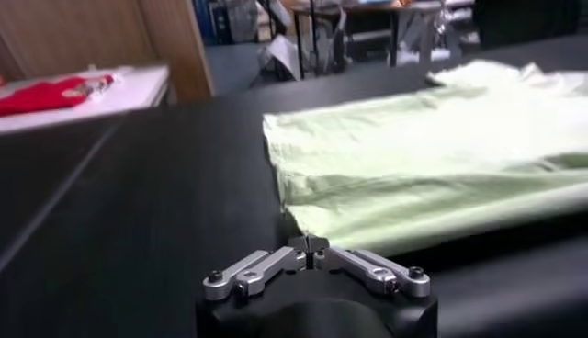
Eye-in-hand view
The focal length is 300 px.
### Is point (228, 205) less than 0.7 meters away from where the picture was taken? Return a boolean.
True

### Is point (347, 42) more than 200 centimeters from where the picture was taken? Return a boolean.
True

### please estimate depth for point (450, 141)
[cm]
37.2 centimeters

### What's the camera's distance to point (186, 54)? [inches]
41.7 inches

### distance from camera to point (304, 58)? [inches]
131.6 inches

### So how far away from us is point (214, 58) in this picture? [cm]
505.5 centimeters

